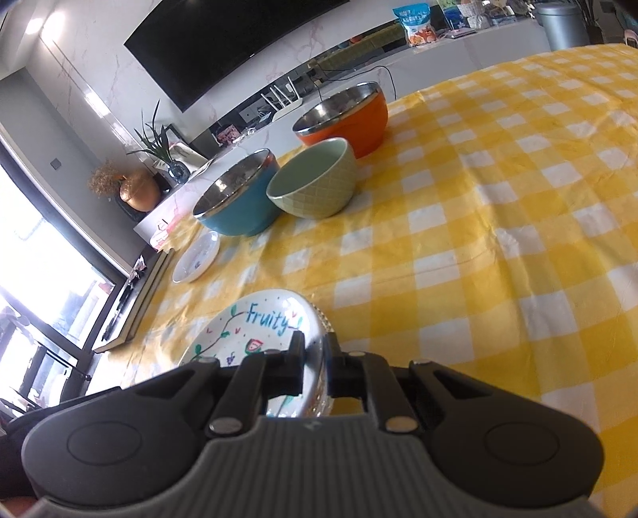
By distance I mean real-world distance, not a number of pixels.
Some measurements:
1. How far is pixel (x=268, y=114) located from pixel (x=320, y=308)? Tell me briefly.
As the crow flies, pixel (x=268, y=114) to pixel (x=320, y=308) is 1.637 m.
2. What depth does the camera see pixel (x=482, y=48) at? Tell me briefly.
Pixel (x=482, y=48) lies at roughly 0.973 m from the camera.
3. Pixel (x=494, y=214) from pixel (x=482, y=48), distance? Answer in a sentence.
The direct distance between pixel (x=494, y=214) and pixel (x=482, y=48) works out to 1.468 m.
